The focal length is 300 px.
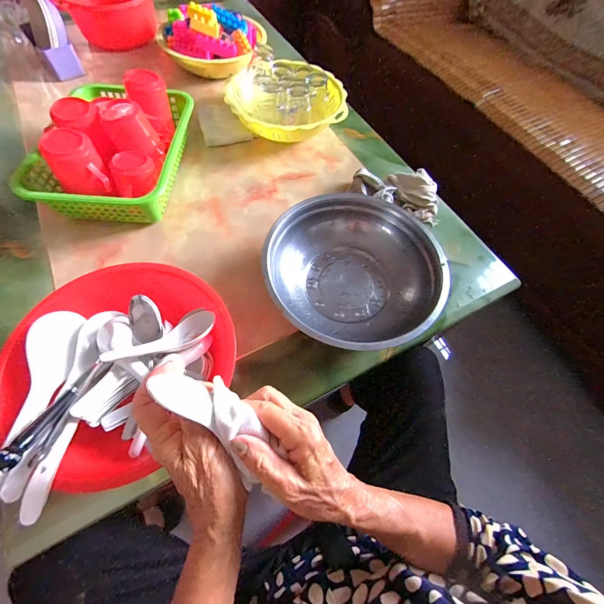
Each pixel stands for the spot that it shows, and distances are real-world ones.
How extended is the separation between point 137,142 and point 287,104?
0.289m

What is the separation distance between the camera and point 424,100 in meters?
0.951

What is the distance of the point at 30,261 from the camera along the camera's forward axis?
1.540 feet

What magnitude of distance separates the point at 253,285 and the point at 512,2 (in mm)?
1324

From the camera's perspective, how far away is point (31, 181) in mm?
475

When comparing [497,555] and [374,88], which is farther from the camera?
[374,88]

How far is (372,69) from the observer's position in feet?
3.575

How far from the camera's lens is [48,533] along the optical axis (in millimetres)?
348

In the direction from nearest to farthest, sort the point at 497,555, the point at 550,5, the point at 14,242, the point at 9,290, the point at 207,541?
the point at 207,541
the point at 497,555
the point at 9,290
the point at 14,242
the point at 550,5

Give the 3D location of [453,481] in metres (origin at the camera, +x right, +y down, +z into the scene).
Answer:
(0.235, 0.280, 0.467)

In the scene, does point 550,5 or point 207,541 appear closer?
point 207,541

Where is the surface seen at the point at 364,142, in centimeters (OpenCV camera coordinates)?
(13.7, -34.8, 65.5)

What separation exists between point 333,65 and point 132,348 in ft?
4.400

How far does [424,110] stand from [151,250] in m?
0.952

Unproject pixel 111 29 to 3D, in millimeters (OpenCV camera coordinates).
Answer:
(-453, -647, 713)

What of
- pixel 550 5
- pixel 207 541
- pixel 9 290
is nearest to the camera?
pixel 207 541

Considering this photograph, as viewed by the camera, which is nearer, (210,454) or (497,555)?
(210,454)

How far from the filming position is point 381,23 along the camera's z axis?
1.064 meters

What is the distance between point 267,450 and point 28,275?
47.4 cm

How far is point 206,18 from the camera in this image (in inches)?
25.76

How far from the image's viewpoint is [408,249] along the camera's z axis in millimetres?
471

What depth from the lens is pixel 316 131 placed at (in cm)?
58.7

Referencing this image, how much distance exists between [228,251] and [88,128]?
28.1 centimetres
